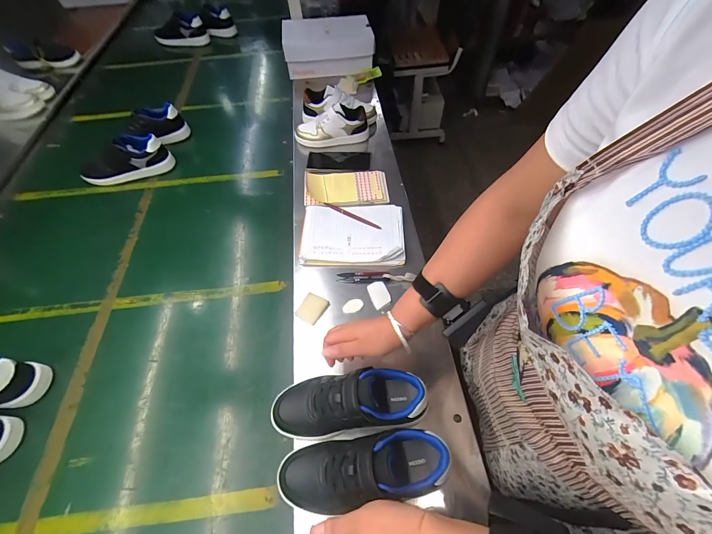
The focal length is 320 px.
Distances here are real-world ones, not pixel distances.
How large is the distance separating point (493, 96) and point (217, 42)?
1724 mm

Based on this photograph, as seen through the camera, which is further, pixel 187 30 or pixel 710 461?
pixel 187 30

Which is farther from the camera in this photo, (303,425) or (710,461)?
(303,425)

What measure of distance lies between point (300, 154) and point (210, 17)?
3.057ft

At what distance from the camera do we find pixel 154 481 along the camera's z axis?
46.1 cm

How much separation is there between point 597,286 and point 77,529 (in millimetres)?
682

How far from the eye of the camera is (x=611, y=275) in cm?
19.3

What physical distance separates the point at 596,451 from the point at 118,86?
143.4cm

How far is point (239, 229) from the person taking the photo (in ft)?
2.41

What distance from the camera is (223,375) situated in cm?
54.8

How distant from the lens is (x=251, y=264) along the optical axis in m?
0.68

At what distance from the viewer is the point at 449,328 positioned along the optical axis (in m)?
0.40

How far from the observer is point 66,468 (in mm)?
479

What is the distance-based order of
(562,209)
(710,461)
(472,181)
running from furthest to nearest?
(472,181) > (562,209) > (710,461)

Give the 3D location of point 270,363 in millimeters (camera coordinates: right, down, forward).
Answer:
(-153, 171, 561)

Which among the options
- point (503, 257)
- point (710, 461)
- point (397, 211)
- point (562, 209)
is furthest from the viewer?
point (397, 211)

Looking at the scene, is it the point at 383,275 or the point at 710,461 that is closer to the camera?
the point at 710,461

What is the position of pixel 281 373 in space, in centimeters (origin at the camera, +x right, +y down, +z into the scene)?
(-13.1, 18.8, 55.6)

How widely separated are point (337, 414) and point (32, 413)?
21.14 inches

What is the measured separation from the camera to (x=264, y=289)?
64.2 cm

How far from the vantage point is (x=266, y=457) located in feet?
1.57

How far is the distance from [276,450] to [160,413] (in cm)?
20.4

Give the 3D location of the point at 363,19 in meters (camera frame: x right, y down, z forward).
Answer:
(0.026, -0.848, 1.081)
